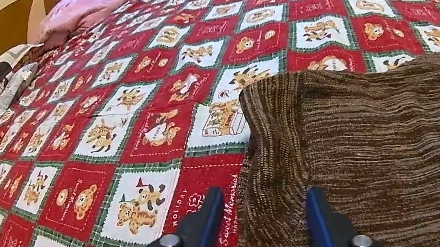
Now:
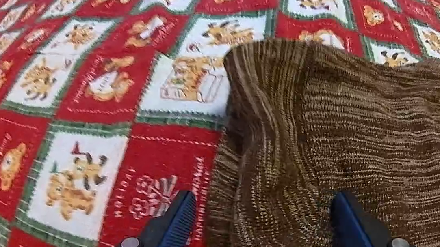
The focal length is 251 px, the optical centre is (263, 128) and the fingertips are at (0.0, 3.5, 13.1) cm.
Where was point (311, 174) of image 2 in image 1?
[306, 165]
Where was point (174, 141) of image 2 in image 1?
[215, 166]
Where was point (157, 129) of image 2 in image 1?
[201, 160]
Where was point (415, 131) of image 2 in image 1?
[404, 121]
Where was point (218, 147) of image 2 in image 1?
[243, 162]
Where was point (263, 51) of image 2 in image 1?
[265, 86]
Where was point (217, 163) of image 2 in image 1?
[242, 173]
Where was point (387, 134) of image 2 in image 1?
[376, 128]
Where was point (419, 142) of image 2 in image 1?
[409, 130]
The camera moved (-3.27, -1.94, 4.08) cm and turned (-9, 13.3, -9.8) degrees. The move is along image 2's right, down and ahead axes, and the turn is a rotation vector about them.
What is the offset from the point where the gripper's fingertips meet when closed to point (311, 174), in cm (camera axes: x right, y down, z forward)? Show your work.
In image 1: (306, 165)
Lens distortion: small
Without the rotation = (306, 165) rotated by (9, -13.3, 9.8) degrees = (244, 127)
Parallax in x = 244 − 311 = -67 px
Pixels from centre = 244 − 263 = -19 px
Depth = (focal length × move right − pixels from centre × move ahead) / parallax = (251 × (-3.27) − (-19) × 4.08) / (-67) = (-820.77 − (-77.52)) / (-67) = -743.25 / (-67) = 11.1 cm
Right of the camera = (x − centre x) × depth / focal length = (311 − 263) × 11.1 / 251 = 2.1 cm
Down from the camera = (y − centre y) × depth / focal length = (174 − 128) × 11.1 / 251 = 2.0 cm
Offset = (right, down, depth) − fingertips = (2.1, 2.0, 11.1) − (0.0, 3.5, 13.1) = (2.1, -1.5, -2.0) cm
Between the fingers? no
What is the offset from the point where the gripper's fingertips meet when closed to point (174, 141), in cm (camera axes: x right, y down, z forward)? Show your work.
In image 1: (215, 166)
Lens distortion: small
Without the rotation = (215, 166) rotated by (9, -13.3, 9.8) degrees = (149, 113)
Parallax in y = 113 − 141 = -28 px
Pixels from centre = 113 − 128 = -15 px
Depth = (focal length × move down − pixels from centre × move ahead) / parallax = (251 × (-1.94) − (-15) × 4.08) / (-28) = (-486.94 − (-61.2)) / (-28) = -425.74 / (-28) = 15.2 cm
Right of the camera ≈ -5.7 cm
Down from the camera ≈ 0.8 cm
Offset = (right, down, depth) − fingertips = (-5.7, 0.8, 15.2) − (0.0, 3.5, 13.1) = (-5.7, -2.7, 2.1) cm
Between the fingers? no
